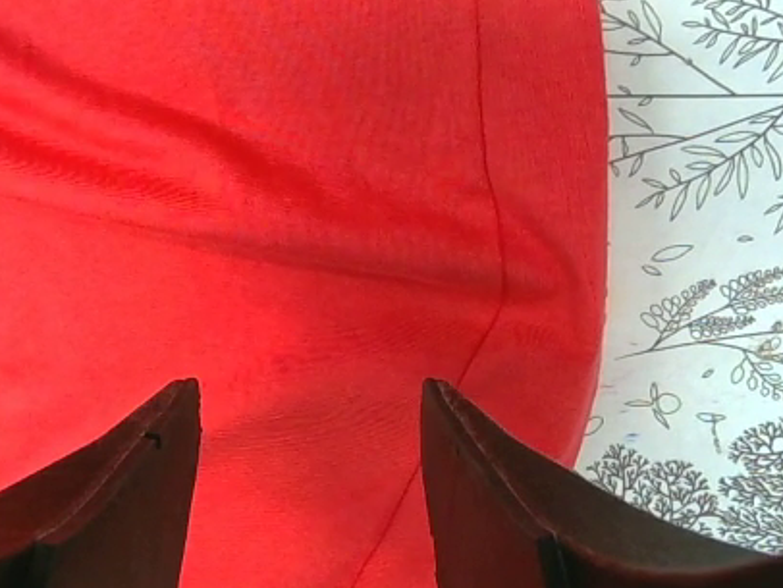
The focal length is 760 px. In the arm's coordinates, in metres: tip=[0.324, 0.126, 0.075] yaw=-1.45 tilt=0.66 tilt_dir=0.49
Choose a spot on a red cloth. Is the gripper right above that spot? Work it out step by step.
Red cloth: at (85, 116)
Spot straight below the gripper: (368, 316)
Offset right in the image ≈ -0.079 m
Offset up in the image ≈ 0.051 m
Image right, in the arm's axes = (cos(yaw), sin(yaw)) = (cos(-1.45), sin(-1.45)) = (0.121, -0.993)
Image up, in the arm's axes = (-sin(yaw), cos(yaw)) = (0.993, 0.121)
Move = offset right * image right + offset up * image up = -0.079 * (0.121, -0.993) + 0.051 * (0.993, 0.121) = (0.041, 0.085) m
New position = tip + move = (0.324, 0.126) + (0.041, 0.085) = (0.365, 0.211) m
Distance to move = sqrt(0.041^2 + 0.085^2) = 0.094 m
Lined up (within 0.02 m)? 0.094 >= 0.02, so no
